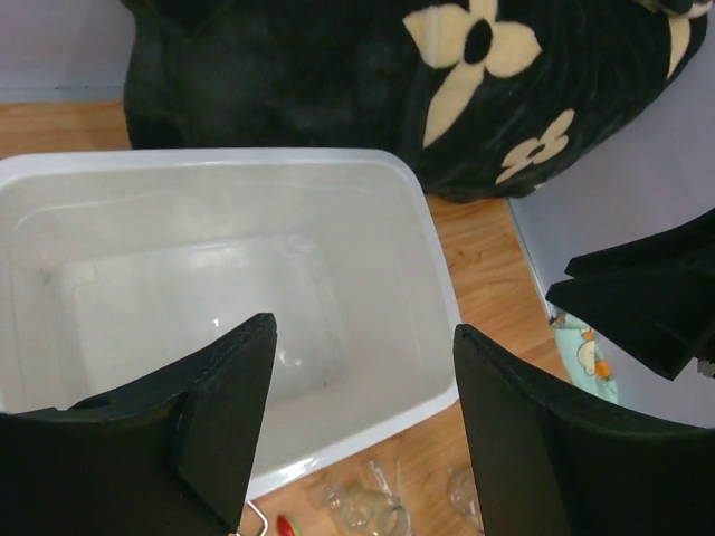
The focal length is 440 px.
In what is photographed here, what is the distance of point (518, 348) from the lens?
2.224 ft

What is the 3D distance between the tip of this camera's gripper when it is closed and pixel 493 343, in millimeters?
47

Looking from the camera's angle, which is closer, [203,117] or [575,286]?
[575,286]

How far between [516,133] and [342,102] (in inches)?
8.19

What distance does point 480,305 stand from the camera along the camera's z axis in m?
0.658

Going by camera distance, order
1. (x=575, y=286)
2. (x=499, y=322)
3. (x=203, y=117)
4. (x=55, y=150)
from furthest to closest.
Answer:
1. (x=499, y=322)
2. (x=55, y=150)
3. (x=203, y=117)
4. (x=575, y=286)

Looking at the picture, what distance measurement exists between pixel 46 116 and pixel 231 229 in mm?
207

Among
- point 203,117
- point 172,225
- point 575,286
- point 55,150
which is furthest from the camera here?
point 55,150

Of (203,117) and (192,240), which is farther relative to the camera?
(192,240)

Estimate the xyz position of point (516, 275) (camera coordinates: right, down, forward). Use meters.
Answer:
(0.250, 0.005, 0.715)

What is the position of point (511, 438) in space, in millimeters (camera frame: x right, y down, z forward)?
(30, 35, 90)

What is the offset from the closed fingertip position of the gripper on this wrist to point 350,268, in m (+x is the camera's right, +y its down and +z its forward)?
(-0.015, -0.022, 0.332)

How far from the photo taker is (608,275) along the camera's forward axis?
25.6cm

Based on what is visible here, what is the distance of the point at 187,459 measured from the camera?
0.262 feet

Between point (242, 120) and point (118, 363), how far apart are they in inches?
9.85

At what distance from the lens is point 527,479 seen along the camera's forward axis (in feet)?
0.266

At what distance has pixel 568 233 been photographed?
0.759 meters

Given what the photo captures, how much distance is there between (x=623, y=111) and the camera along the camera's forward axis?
0.537m

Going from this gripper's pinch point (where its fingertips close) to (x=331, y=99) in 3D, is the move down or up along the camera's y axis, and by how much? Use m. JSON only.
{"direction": "up", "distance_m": 0.148}

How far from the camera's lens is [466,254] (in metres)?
0.668

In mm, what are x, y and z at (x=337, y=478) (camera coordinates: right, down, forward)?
(-30, 230, 483)

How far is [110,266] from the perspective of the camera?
41.5 centimetres

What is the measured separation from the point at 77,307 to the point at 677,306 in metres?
0.460

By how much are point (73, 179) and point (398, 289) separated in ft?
0.913

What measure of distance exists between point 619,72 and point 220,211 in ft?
1.486

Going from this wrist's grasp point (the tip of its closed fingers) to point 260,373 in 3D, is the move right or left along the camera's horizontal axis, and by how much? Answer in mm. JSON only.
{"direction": "left", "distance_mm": 31}
